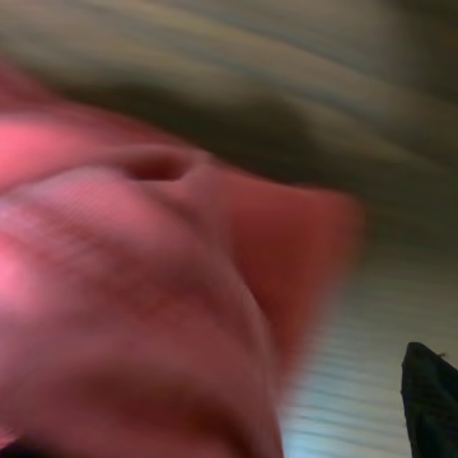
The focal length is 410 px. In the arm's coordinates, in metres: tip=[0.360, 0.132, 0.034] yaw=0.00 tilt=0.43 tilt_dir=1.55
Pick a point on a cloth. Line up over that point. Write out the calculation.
Cloth: at (107, 274)
Where the gripper would land: (278, 336)
Offset right in the image ≈ -0.048 m
Offset up in the image ≈ 0.021 m
Image right, in the arm's axes = (cos(yaw), sin(yaw)) = (cos(0.00), sin(0.00)) = (1.000, 0.000)
Image up, in the arm's axes = (-sin(yaw), cos(yaw)) = (0.000, 1.000)
Move = offset right * image right + offset up * image up = -0.048 * (1.000, 0.000) + 0.021 * (0.000, 1.000) = (-0.048, 0.021) m
New position = tip + move = (0.360, 0.132) + (-0.048, 0.021) = (0.312, 0.153) m
Length of the move = sqrt((-0.048)^2 + 0.021^2) = 0.052 m
Lined up before moving (within 0.02 m)? 0.052 >= 0.02, so no
